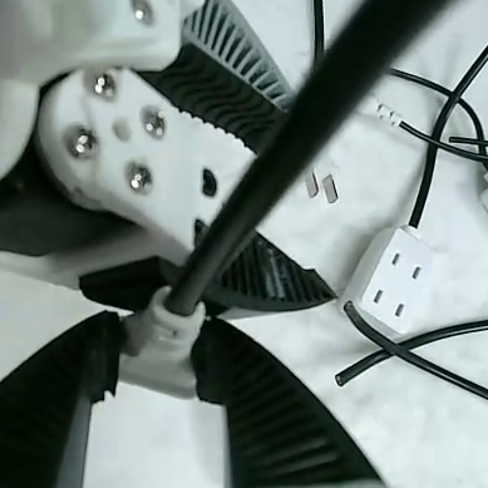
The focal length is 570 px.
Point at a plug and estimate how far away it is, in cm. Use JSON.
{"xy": [164, 353], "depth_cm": 12.7}
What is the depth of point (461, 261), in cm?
29.9
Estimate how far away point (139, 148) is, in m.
0.105
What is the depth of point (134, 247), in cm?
12.1
